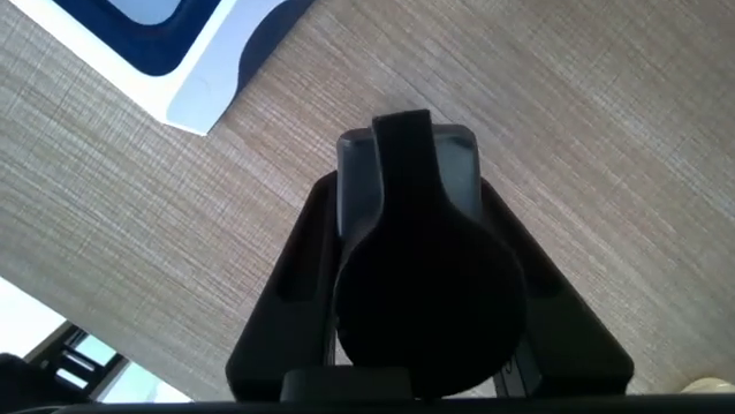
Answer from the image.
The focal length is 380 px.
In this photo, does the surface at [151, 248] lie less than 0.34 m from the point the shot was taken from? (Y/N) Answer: Y
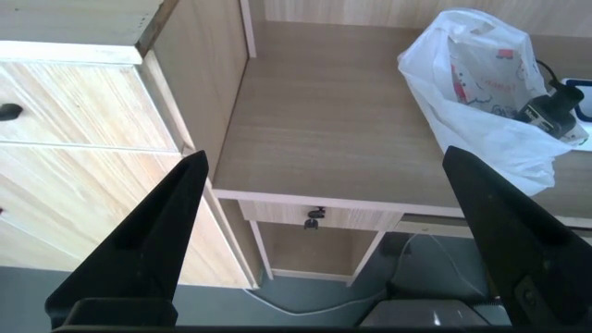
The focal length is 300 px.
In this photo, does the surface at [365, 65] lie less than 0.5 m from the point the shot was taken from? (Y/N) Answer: N
